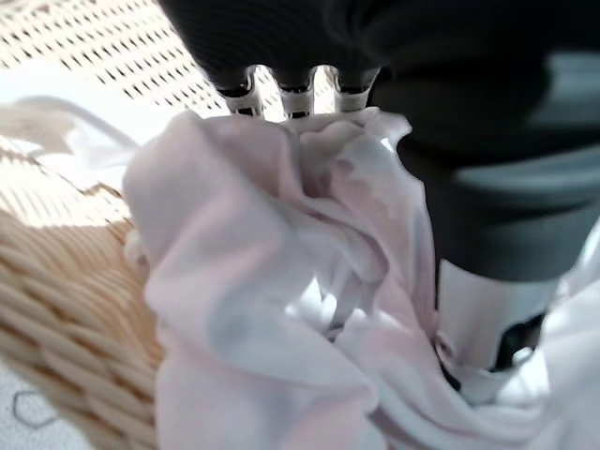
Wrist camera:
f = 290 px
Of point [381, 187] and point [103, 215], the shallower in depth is point [381, 187].
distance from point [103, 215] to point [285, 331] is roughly 106 mm
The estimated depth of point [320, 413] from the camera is 84 mm.
